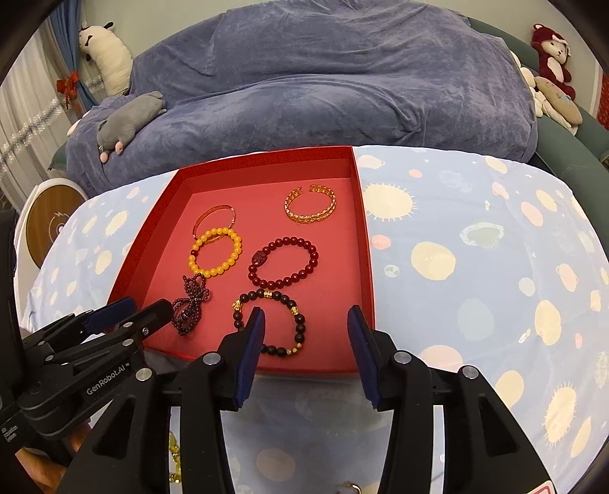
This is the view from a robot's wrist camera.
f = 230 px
1. Is the surface at (x=237, y=288) nearer the camera than the surface at (x=357, y=449) is? (yes/no)
no
2. Is the surface at (x=276, y=402) nearer the camera than the surface at (x=413, y=372) is? (yes/no)
no
3. Is the surface at (x=225, y=175) nearer the camera than the surface at (x=166, y=357) is? (yes/no)
no
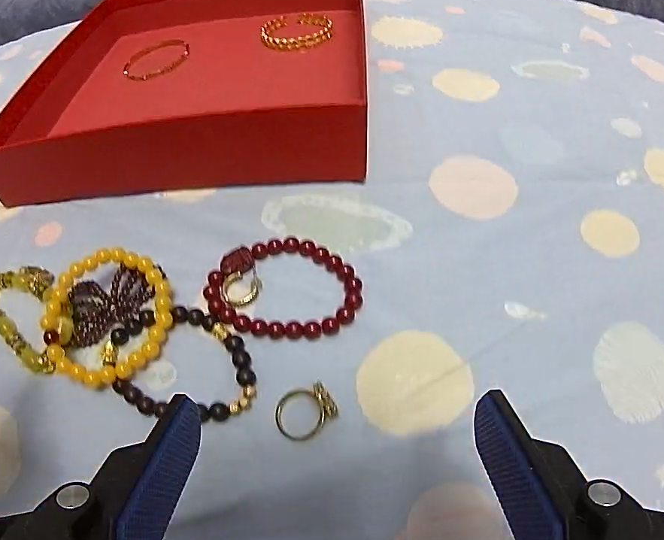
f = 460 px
4. Is the surface at (x=226, y=240) nearer the camera than the surface at (x=624, y=414) is? (yes/no)
no
5. Is the surface at (x=632, y=365) nearer the camera than the surface at (x=542, y=65) is? (yes/no)
yes
6. Is the surface at (x=297, y=415) nearer the camera than the surface at (x=280, y=65) is? (yes/no)
yes
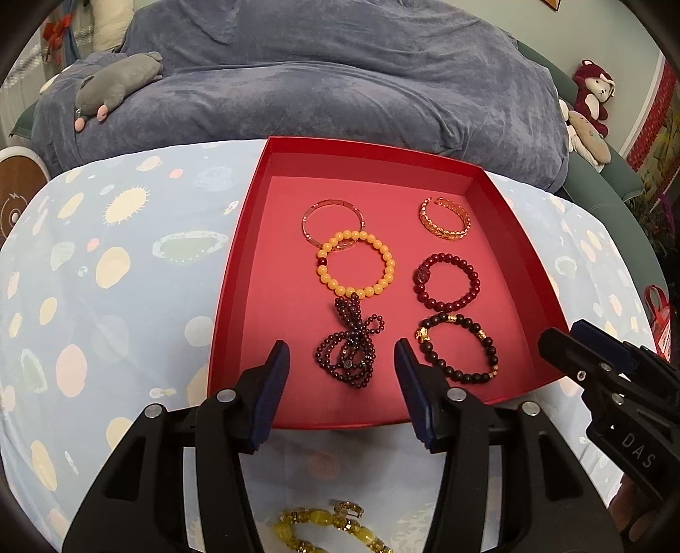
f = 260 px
7. Is the surface at (x=411, y=337) nearer the camera than the surface at (x=437, y=62) is? (yes/no)
yes
8. Is the surface at (x=372, y=187) nearer the camera than the surface at (x=257, y=307) is? (yes/no)
no
9. Is the surface at (x=177, y=346) nearer the camera than the surface at (x=385, y=237) is? (yes/no)
yes
